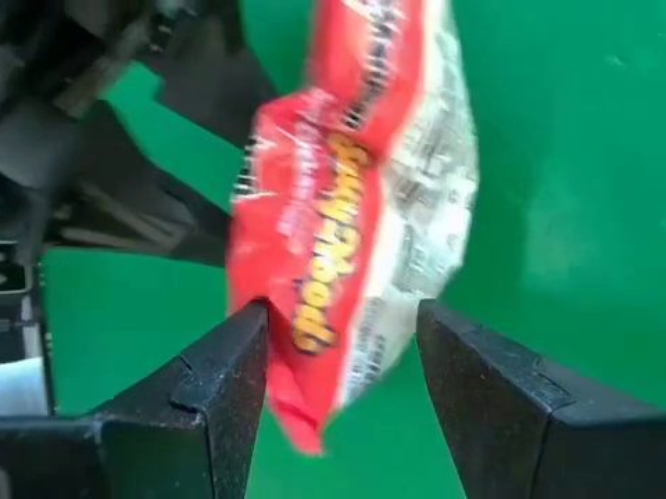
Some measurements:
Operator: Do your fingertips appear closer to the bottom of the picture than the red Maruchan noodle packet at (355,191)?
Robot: yes
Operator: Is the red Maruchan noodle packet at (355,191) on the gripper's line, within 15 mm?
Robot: no
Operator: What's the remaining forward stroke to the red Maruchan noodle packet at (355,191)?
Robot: ~0.005 m
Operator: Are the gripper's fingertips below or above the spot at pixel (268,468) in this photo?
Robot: above
